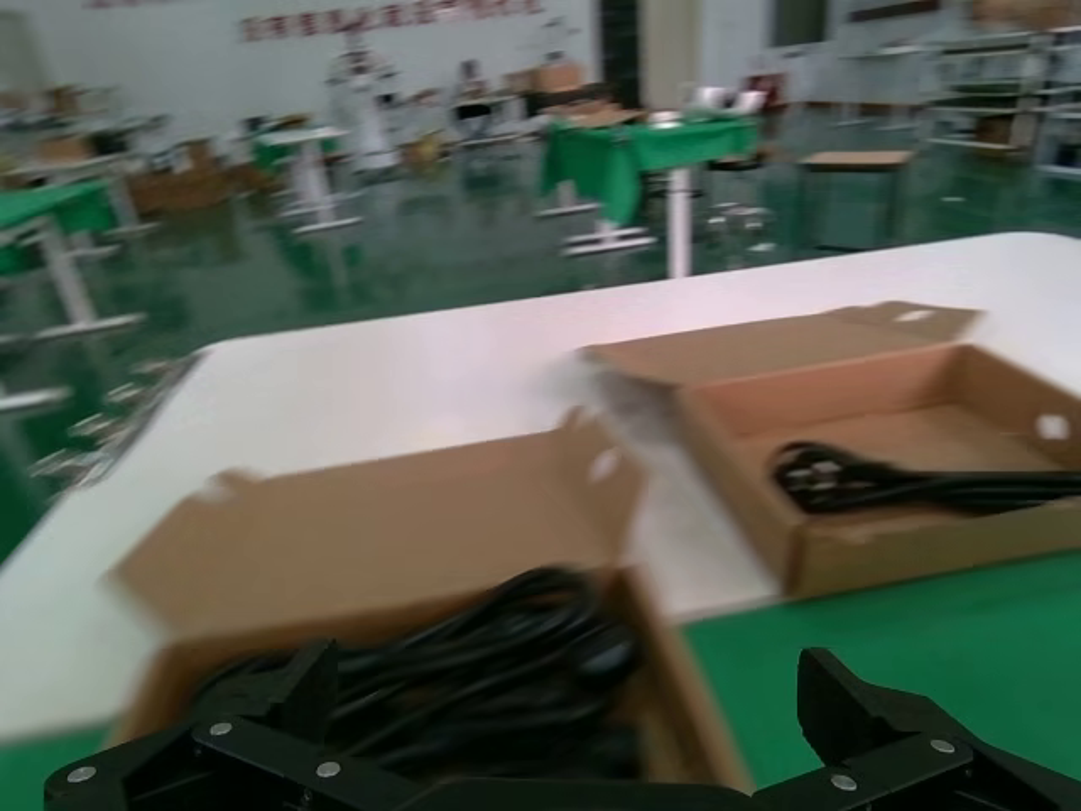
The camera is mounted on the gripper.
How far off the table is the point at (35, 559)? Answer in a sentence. Its height is 0.00 meters.
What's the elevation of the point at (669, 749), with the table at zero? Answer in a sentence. Its height is 0.00 meters.
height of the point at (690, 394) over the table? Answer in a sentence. It's 0.05 meters up.
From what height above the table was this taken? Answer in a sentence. It's 0.28 meters up.
